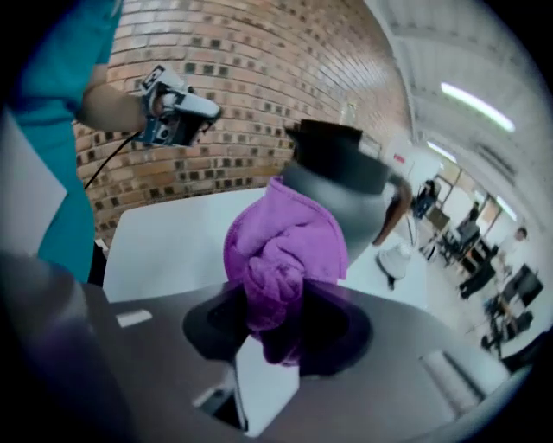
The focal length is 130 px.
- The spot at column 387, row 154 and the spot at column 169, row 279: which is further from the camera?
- the spot at column 387, row 154
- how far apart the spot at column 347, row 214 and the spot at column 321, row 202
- 0.9 inches
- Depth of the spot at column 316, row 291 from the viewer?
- 2.8 inches
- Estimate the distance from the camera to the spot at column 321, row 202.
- 4.0 inches
